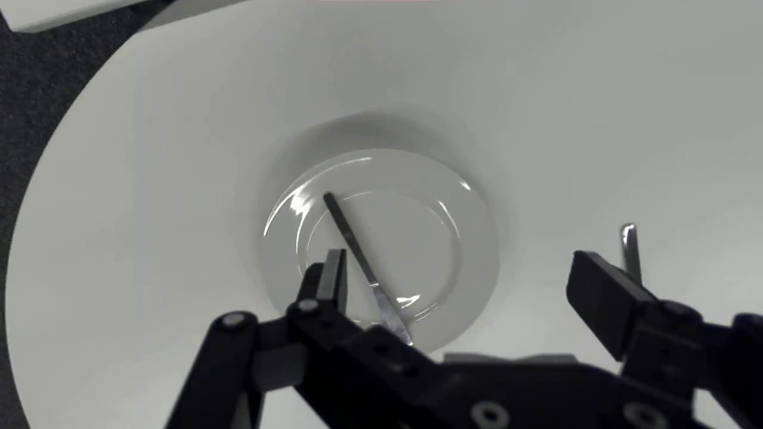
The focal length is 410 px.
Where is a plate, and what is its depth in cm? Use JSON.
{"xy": [417, 213], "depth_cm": 43.3}
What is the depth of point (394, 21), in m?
0.375
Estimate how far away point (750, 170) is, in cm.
41.4
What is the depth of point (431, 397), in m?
0.074
